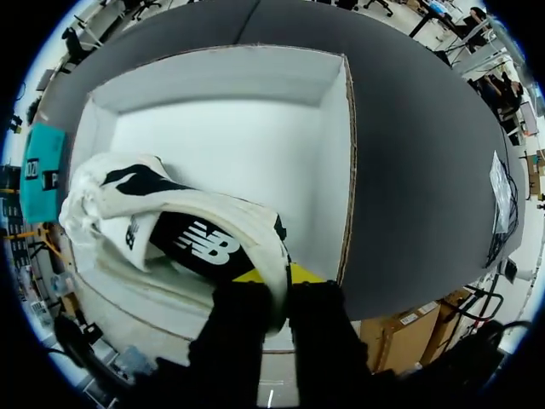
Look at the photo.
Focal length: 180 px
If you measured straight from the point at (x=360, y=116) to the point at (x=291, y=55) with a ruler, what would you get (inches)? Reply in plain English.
I get 5.9 in.

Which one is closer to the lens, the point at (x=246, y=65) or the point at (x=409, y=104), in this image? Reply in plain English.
That would be the point at (x=246, y=65).

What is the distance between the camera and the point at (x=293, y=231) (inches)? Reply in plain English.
The point at (x=293, y=231) sits about 8.9 in away.

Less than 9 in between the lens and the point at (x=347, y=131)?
yes

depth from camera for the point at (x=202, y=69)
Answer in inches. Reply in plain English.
Its depth is about 6.0 in.

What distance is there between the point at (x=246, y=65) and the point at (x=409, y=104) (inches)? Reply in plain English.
Looks like 11.7 in.

